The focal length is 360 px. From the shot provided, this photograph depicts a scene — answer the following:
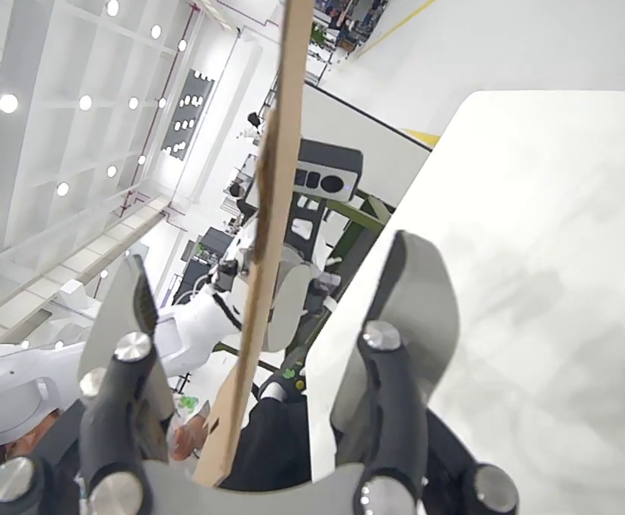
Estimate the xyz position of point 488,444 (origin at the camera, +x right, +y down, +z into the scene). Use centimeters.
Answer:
(14.5, 15.4, 30.8)

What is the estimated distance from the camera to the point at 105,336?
8.8 centimetres

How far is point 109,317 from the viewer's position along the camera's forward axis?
9.2 cm

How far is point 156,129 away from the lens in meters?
6.601

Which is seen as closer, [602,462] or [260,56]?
[602,462]

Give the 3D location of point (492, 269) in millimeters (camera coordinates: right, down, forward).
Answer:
(183, 12, 387)

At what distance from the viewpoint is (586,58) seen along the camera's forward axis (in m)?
1.166

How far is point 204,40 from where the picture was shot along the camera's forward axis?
6.121m

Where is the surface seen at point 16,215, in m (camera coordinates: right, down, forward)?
(-4.313, -0.617, 4.643)

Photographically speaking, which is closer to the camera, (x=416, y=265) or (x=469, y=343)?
(x=416, y=265)

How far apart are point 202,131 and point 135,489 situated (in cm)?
709.6

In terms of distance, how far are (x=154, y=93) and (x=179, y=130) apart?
0.829 metres

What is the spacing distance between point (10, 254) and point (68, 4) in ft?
11.478

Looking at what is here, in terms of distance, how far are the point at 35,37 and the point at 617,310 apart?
546.9cm

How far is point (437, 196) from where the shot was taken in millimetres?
543

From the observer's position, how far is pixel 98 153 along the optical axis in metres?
5.836

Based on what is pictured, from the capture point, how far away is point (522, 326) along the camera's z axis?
0.327 m

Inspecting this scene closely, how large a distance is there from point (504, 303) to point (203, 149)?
682.5 centimetres

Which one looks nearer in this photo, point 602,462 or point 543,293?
point 602,462

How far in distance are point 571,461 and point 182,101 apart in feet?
24.341

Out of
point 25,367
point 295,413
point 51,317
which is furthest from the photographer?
point 51,317

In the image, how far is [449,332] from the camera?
90mm

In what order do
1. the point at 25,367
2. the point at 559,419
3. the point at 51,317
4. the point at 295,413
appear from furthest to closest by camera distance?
the point at 51,317
the point at 295,413
the point at 25,367
the point at 559,419
